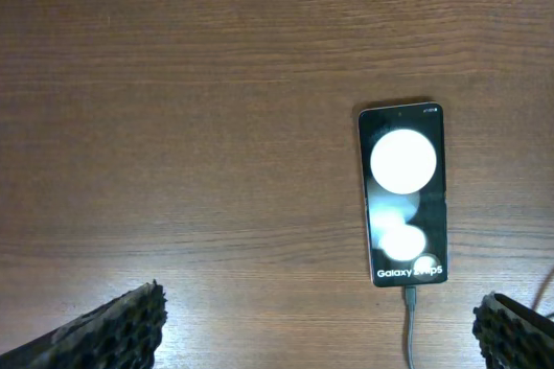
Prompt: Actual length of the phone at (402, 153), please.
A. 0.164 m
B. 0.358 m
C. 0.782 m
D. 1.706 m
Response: A.

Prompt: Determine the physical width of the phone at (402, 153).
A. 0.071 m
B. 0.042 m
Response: A.

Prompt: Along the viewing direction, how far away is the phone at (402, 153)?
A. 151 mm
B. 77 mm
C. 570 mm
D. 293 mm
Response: D.

